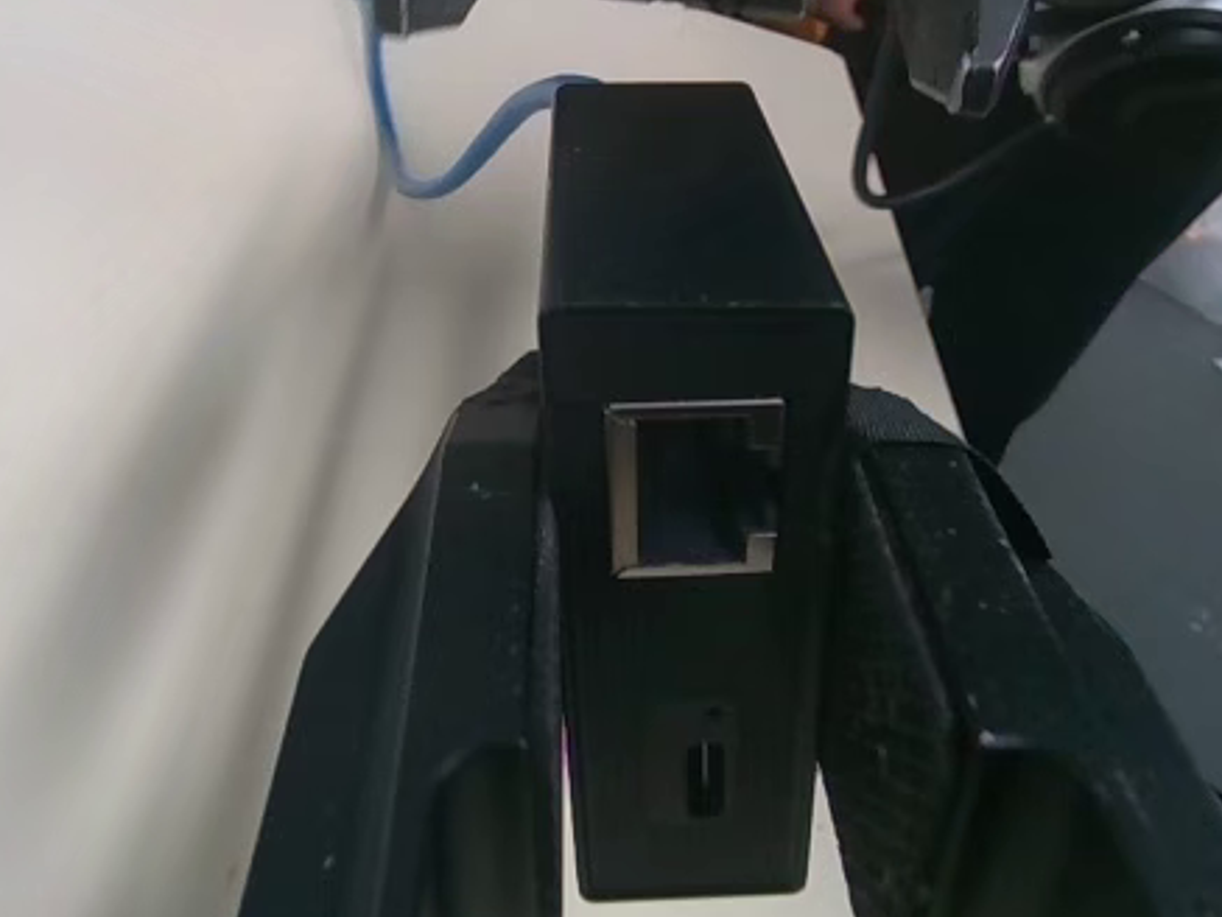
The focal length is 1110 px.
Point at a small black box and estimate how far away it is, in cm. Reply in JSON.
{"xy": [697, 322], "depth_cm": 7.2}
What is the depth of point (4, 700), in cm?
18.9
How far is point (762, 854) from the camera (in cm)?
8.7
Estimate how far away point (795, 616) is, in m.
0.078
